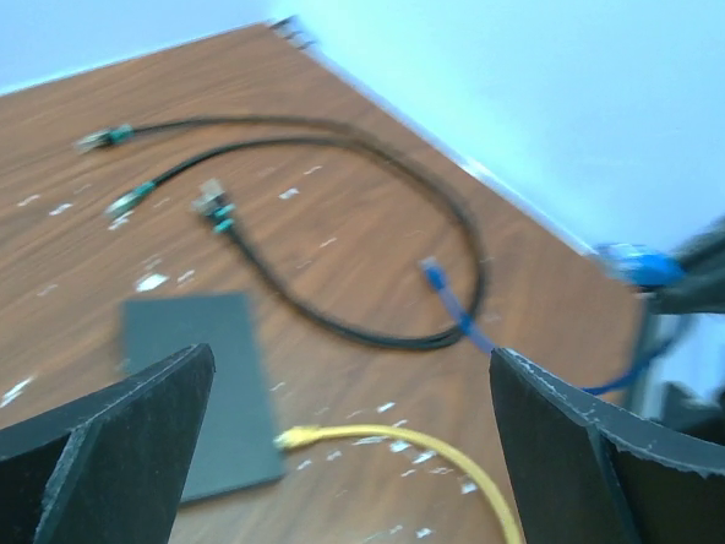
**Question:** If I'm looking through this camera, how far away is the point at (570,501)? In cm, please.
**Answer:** 8.7 centimetres

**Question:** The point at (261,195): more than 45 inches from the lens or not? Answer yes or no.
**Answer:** no

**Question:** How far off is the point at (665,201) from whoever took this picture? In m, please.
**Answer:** 0.647 metres

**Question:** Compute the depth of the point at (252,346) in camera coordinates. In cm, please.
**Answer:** 39.2 centimetres

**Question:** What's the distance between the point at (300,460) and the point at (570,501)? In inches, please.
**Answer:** 12.5 inches

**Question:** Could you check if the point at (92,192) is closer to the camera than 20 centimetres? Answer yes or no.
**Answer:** no

